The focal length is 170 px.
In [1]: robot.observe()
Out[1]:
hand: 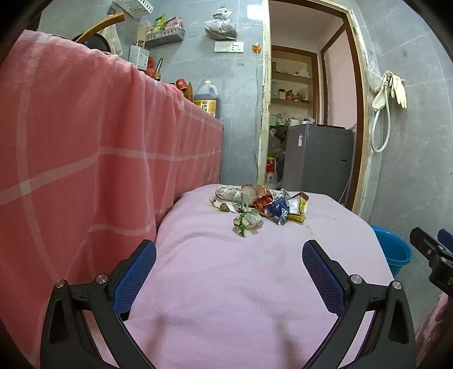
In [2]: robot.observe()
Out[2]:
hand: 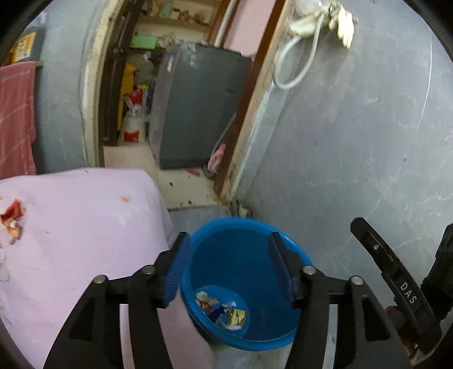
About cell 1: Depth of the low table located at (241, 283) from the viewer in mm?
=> 173 mm
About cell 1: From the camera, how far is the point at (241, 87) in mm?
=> 825 mm
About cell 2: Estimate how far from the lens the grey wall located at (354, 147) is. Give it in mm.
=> 476 mm
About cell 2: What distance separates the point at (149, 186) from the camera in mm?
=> 247 mm
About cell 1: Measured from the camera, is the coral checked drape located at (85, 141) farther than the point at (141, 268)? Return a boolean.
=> true
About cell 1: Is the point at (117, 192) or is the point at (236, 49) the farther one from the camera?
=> the point at (236, 49)
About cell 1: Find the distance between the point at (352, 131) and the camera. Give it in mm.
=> 1149 mm
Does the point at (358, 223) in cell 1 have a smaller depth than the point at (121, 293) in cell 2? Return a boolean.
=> false
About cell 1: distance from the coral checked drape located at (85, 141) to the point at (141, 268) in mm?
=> 121 mm
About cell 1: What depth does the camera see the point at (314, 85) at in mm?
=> 1760 mm
